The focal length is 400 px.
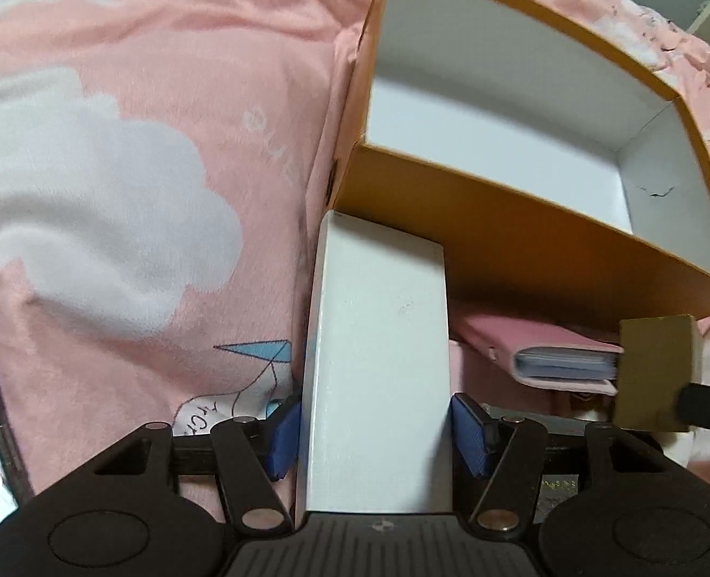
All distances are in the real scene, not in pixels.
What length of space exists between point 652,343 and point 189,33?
32.3 cm

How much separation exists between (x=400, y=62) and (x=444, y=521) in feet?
1.099

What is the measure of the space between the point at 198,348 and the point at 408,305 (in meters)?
0.076

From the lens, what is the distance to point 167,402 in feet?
0.390

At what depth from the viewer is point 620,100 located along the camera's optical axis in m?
0.281

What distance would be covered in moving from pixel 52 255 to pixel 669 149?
439 millimetres

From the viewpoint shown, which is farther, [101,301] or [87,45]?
[87,45]

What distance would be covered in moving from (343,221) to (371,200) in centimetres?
1.3

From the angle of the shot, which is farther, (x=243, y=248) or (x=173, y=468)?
(x=243, y=248)

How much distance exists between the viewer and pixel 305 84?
0.671 feet

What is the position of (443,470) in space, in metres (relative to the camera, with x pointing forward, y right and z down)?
(0.122, 0.029, 0.060)

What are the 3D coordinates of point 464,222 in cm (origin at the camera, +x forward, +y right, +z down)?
(15.5, 4.4, -2.7)

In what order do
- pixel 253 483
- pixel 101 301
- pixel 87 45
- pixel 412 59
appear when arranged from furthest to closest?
pixel 412 59, pixel 87 45, pixel 101 301, pixel 253 483

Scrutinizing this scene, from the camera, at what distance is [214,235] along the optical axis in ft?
0.457

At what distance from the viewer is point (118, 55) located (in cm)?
15.9

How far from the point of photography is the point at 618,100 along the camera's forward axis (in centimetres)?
28.1

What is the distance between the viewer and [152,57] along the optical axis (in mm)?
163

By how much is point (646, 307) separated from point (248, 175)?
238 millimetres

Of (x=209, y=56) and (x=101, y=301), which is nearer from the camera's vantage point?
(x=101, y=301)

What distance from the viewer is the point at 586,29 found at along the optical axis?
22.5 centimetres

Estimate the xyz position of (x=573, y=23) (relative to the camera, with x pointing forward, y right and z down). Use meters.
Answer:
(0.224, 0.162, -0.207)

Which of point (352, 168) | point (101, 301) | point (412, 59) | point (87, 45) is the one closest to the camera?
point (101, 301)

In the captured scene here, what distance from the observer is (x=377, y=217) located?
0.156 meters
